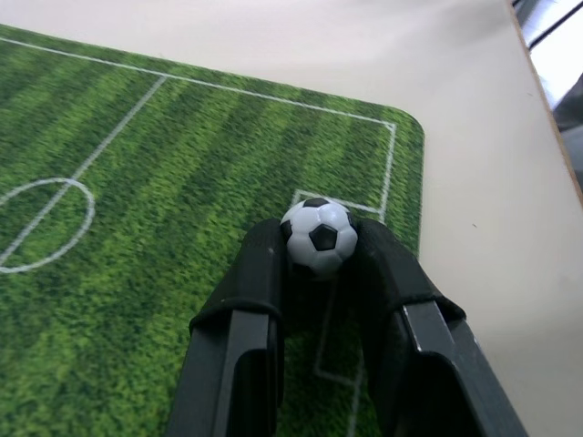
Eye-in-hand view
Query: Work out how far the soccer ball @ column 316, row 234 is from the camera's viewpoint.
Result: Its depth is about 0.086 m.
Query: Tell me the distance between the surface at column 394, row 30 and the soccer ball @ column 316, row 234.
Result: Roughly 0.183 m.
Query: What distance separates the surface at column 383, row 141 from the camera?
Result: The depth is 0.145 m.
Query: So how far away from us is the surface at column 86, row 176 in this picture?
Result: Around 0.128 m.
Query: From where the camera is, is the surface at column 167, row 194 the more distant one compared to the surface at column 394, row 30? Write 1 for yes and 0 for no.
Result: 0
